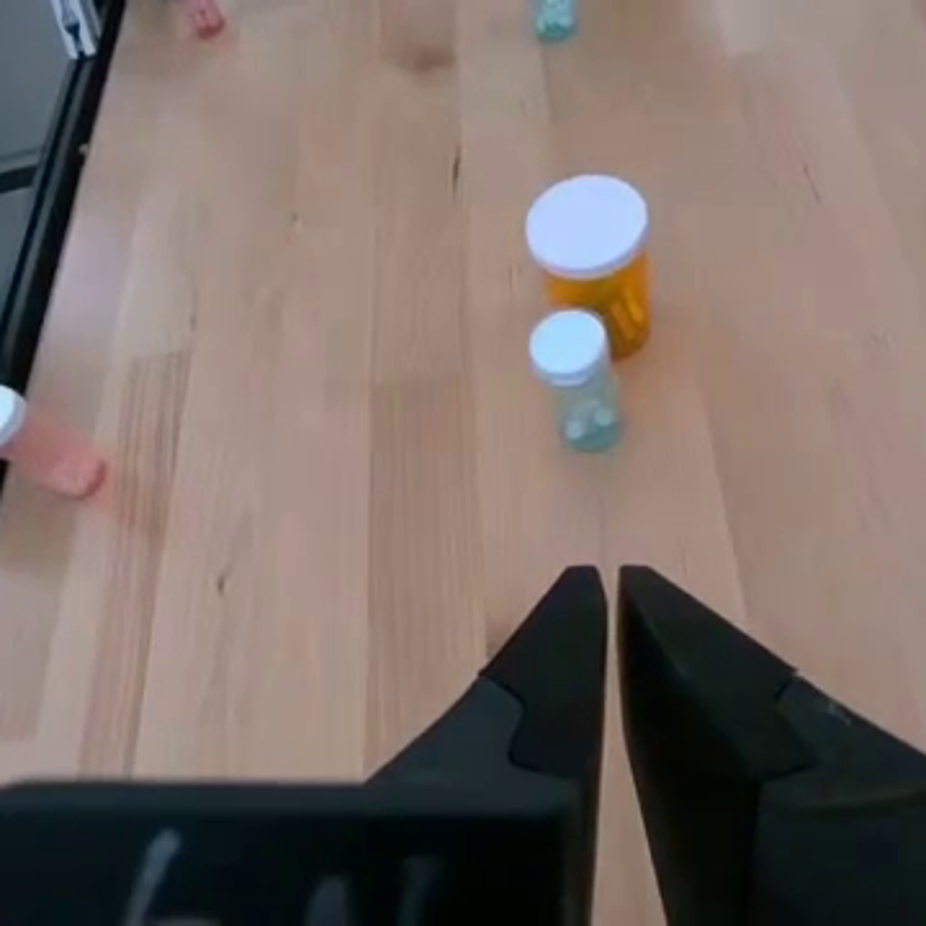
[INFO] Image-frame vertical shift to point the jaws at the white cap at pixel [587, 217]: Up.
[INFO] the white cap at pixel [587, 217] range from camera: 0.305 meters.
